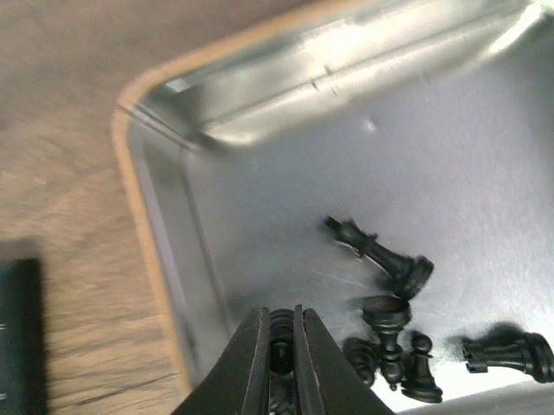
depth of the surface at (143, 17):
18.0 cm.
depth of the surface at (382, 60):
15.4 cm.
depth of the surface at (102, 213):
17.3 cm.
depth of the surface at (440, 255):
14.4 cm.
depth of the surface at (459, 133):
14.7 cm.
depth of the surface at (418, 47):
15.1 cm.
